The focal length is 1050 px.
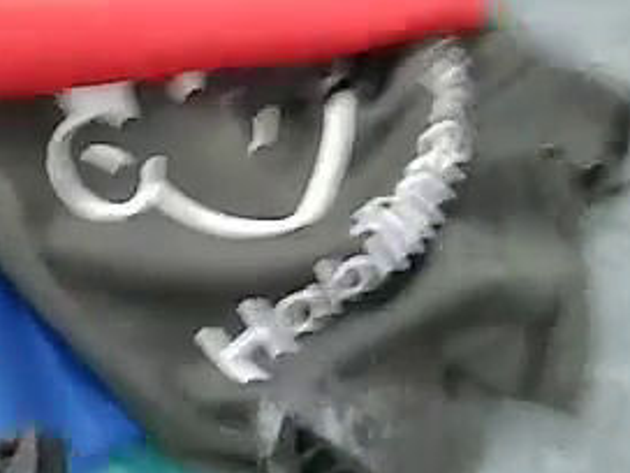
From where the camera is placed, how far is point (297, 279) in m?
0.28

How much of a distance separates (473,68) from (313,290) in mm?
105

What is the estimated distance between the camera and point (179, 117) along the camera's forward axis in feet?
0.92

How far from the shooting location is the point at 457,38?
34.0 centimetres

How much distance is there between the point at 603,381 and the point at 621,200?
6.0cm

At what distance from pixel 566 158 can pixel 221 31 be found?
12.3 cm

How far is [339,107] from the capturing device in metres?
0.31

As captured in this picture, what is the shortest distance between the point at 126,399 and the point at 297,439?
0.12 metres

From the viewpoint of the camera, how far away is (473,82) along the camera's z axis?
1.128ft

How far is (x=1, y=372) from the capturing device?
0.23 metres

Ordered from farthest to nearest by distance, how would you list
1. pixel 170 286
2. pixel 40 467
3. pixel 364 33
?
pixel 364 33 > pixel 170 286 > pixel 40 467

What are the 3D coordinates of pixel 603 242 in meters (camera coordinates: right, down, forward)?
(0.085, 0.002, 0.339)

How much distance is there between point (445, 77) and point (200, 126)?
77mm

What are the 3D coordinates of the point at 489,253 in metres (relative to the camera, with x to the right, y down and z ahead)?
(0.050, 0.006, 0.323)

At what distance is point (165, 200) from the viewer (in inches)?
10.57

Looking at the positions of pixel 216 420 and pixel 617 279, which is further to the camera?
pixel 617 279

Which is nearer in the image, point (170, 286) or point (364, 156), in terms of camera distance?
point (170, 286)

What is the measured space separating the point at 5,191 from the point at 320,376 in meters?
0.10

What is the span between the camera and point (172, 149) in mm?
276

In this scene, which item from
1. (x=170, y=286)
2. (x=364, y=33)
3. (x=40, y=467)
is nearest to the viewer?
(x=40, y=467)

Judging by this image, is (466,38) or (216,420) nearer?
(216,420)

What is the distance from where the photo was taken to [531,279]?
12.77 inches

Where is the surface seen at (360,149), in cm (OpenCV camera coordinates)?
(1.2, -2.4, 30.6)
